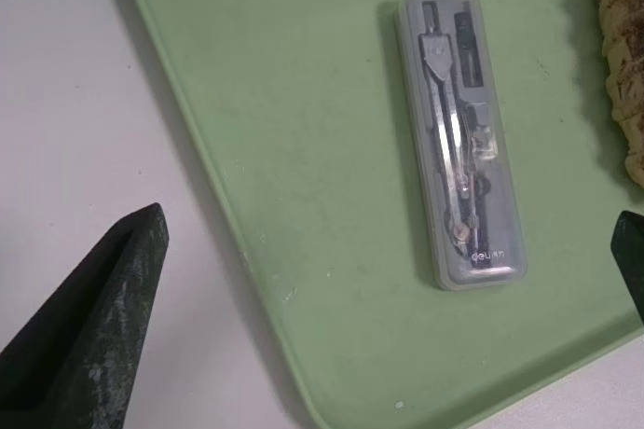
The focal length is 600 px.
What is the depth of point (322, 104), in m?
0.245
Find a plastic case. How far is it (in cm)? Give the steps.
Pixel: (443, 42)
Endpoints: (416, 144), (501, 129)
Size in pixels = √((501 − 416)² + (144 − 129)²) = 86 px
Real size ≈ 3.7 cm
Depth = focal length × real size / size in pixels = 600 × 3.7 / 86 = 25.8 cm
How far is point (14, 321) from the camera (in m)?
0.211
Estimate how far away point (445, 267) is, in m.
0.233
